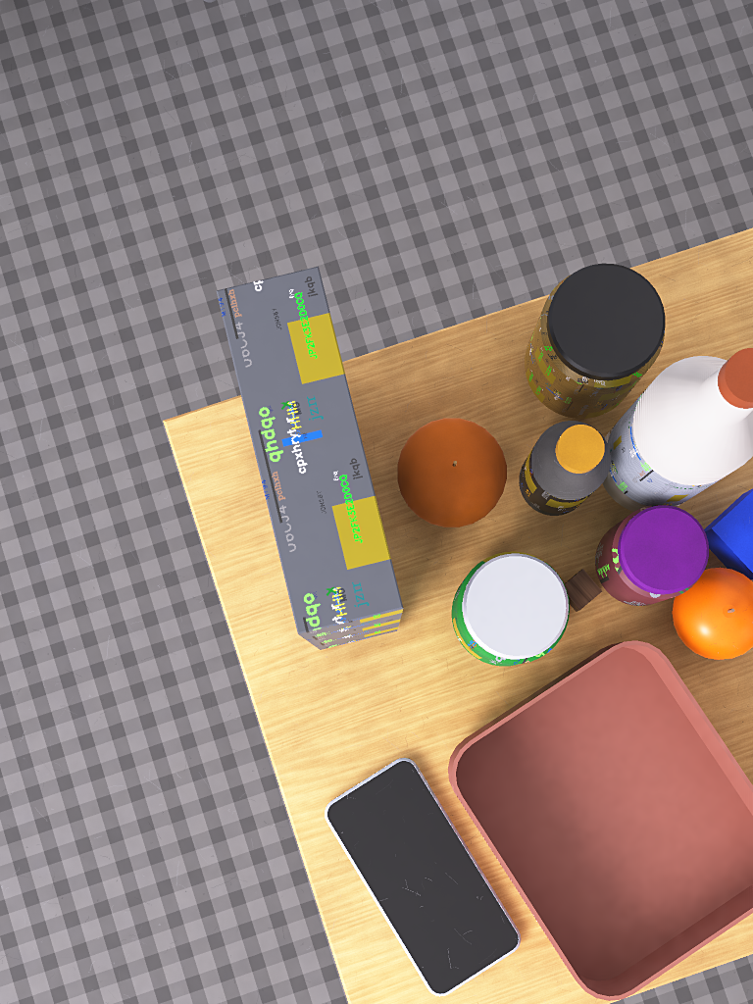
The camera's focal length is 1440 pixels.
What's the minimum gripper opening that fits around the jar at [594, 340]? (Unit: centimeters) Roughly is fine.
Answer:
roughly 8 centimeters
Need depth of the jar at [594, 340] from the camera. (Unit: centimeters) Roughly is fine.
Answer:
roughly 94 centimeters
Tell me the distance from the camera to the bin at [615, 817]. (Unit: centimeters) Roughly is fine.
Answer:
roughly 103 centimeters
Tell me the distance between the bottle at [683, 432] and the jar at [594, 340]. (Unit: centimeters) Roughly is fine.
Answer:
roughly 12 centimeters
